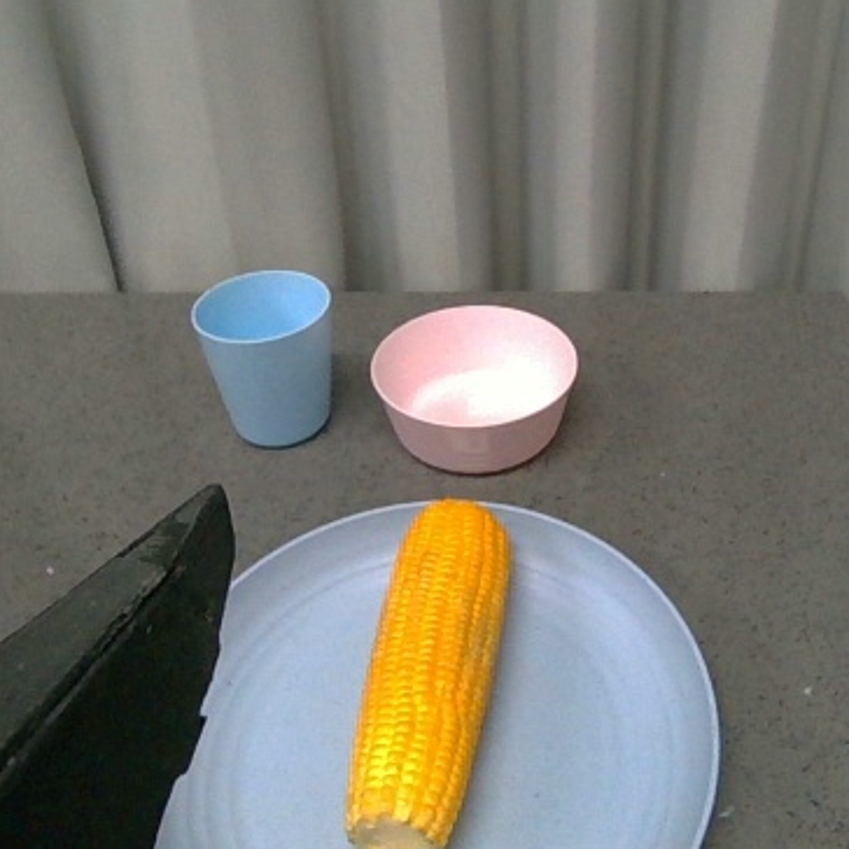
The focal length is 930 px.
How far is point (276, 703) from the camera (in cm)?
38.8
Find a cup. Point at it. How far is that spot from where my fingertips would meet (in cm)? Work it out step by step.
Where the fingertips would meet: pixel (594, 509), depth: about 10.0 cm
Cup: pixel (257, 306), depth: about 56.2 cm
Ahead = object depth - fingertip depth = 56.2 - 10.0 = 46.2 cm
Right of the fingertips: about -16.7 cm
Down from the fingertips: about -1.9 cm
Straight-line distance = sqrt(ahead^2 + right^2 + down^2) = sqrt(46.2^2 + (-16.7)^2 + (-1.9)^2) = 49.2 cm
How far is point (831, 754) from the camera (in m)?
0.38
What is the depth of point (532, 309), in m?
0.69
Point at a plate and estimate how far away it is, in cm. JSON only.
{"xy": [595, 756], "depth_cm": 36.8}
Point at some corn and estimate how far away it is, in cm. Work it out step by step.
Position in the image: (423, 707)
Opposite edges: (371, 666), (488, 689)
Span in pixels = sqrt((488 - 371)^2 + (689 - 666)^2) = 119 px
True span: about 4.7 cm
Distance = focal length * true span / span in pixels = 930 * 4.7 / 119 = 36.7 cm
